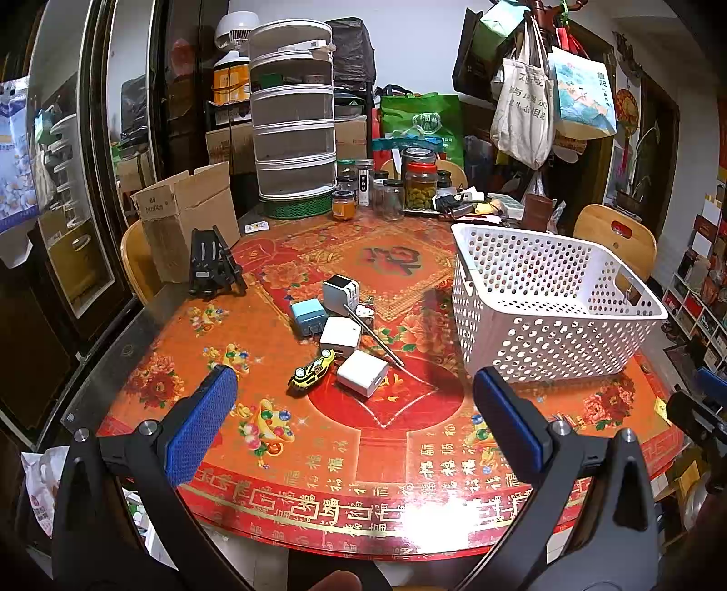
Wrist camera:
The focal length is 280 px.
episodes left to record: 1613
How distant is the empty white basket near (545, 314) from the toy car near (311, 371) (millimetres)? Number only.
245
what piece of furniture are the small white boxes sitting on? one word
Table
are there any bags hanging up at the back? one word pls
Yes
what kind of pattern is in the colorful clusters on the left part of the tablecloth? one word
Floral
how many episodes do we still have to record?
There are 1613 episodes left to record.
depth of the empty white basket near (545, 314)
In millimetres, please. Number only.
216
Depth-wise, the point at (502, 462) or the point at (335, 210): which comes first?
point at (502, 462)
Measured from the camera, is the point at (222, 263) farther than the toy car near (311, 371)?
Yes.
